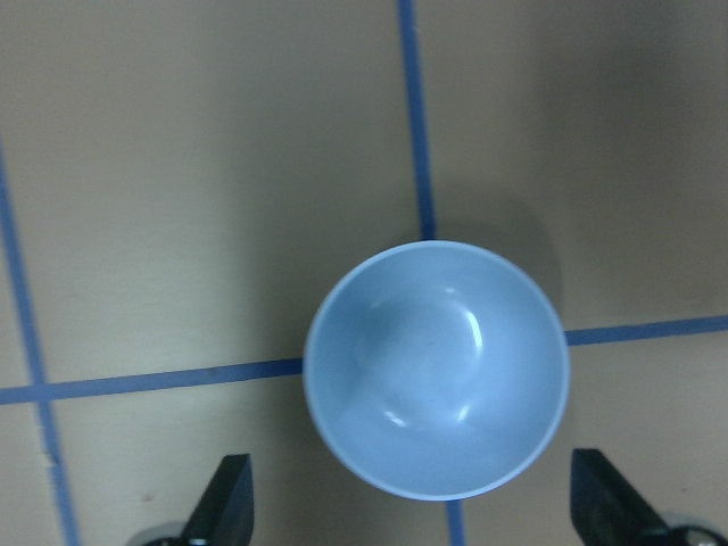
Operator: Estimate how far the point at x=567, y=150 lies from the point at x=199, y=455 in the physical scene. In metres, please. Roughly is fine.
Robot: 0.30
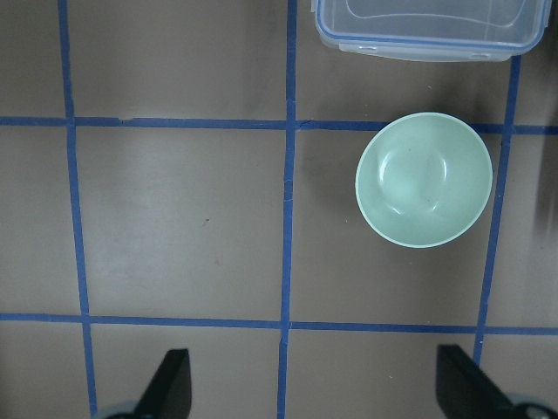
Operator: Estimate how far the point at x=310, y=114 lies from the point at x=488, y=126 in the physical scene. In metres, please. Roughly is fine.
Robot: 0.19
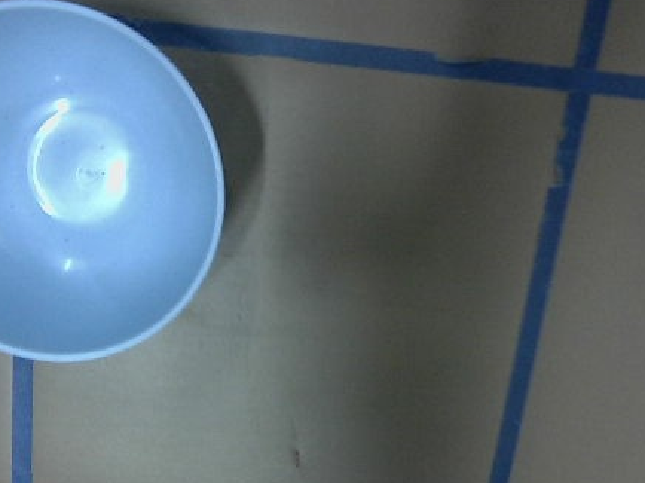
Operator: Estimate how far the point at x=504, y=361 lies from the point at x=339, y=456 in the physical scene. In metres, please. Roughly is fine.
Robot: 0.09
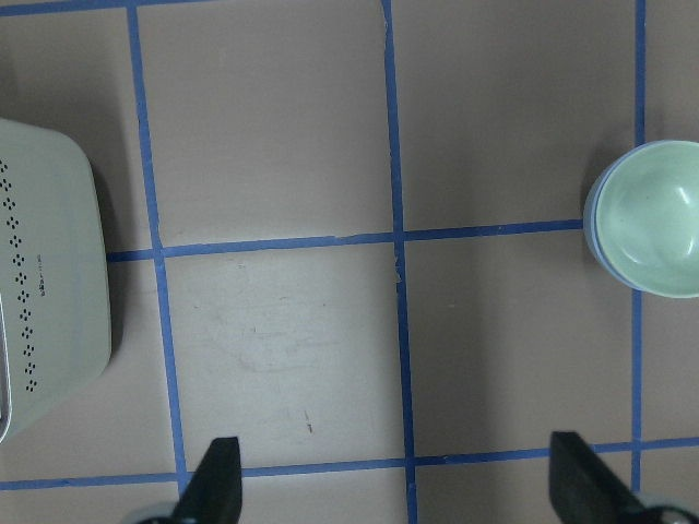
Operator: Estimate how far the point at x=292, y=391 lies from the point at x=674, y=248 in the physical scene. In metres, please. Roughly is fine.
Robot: 0.41
